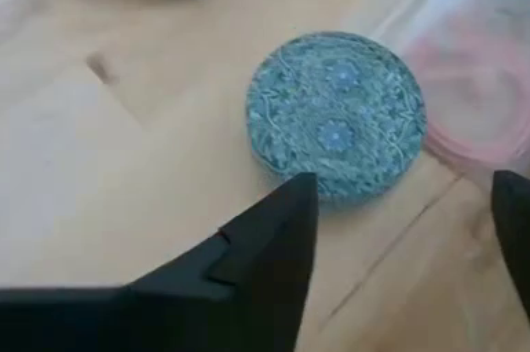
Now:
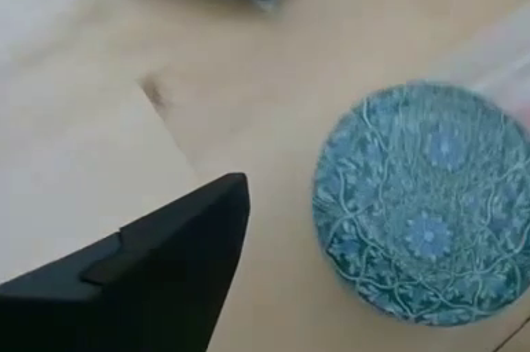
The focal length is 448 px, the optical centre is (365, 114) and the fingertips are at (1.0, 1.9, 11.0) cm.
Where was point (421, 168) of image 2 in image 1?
[326, 90]
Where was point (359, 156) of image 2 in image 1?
[279, 85]
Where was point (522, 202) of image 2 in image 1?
[401, 108]
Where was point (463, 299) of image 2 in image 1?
[364, 175]
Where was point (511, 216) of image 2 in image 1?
[394, 118]
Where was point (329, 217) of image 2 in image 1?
[260, 130]
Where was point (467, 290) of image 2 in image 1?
[366, 170]
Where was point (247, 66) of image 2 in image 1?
[180, 41]
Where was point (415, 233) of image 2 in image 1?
[325, 135]
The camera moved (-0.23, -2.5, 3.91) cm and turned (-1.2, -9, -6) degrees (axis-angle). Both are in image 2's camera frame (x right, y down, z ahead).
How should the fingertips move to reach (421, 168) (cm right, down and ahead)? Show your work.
Match in image 1: (326, 90)
Lens distortion: small
Corrected for the turn = (326, 90) rotated by (1.2, 9, 6) degrees = (400, 80)
Disparity in y = 80 − 168 = -88 px
Pixels from centre = 80 − 114 = -34 px
Depth = (focal length × move down − pixels from centre × move ahead) / disparity = (448 × (-2.5) − (-34) × 3.91) / (-88) = (-1120 − (-132.94)) / (-88) = -987.06 / (-88) = 11.2 cm
Right of the camera = (x − centre x) × depth / focal length = (421 − 365) × 11.2 / 448 = 1.4 cm
Down from the camera = (y − centre y) × depth / focal length = (168 − 114) × 11.2 / 448 = 1.3 cm
Offset = (right, down, depth) − fingertips = (1.4, 1.3, 11.2) − (1.0, 1.9, 11.0) = (0.4, -0.6, 0.2) cm
Between the fingers? yes
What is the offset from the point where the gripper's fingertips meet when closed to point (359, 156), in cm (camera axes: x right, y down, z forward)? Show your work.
Match in image 1: (279, 85)
Lens distortion: small
Corrected for the turn = (279, 85) rotated by (1.2, 9, 6) degrees = (354, 71)
Disparity in y = 71 − 156 = -85 px
Pixels from centre = 71 − 114 = -43 px
Depth = (focal length × move down − pixels from centre × move ahead) / disparity = (448 × (-2.5) − (-43) × 3.91) / (-85) = (-1120 − (-168.13)) / (-85) = -951.87 / (-85) = 11.2 cm
Right of the camera = (x − centre x) × depth / focal length = (359 − 365) × 11.2 / 448 = -0.1 cm
Down from the camera = (y − centre y) × depth / focal length = (156 − 114) × 11.2 / 448 = 1.1 cm
Offset = (right, down, depth) − fingertips = (-0.1, 1.1, 11.2) − (1.0, 1.9, 11.0) = (-1.1, -0.8, 0.2) cm
Between the fingers? maybe
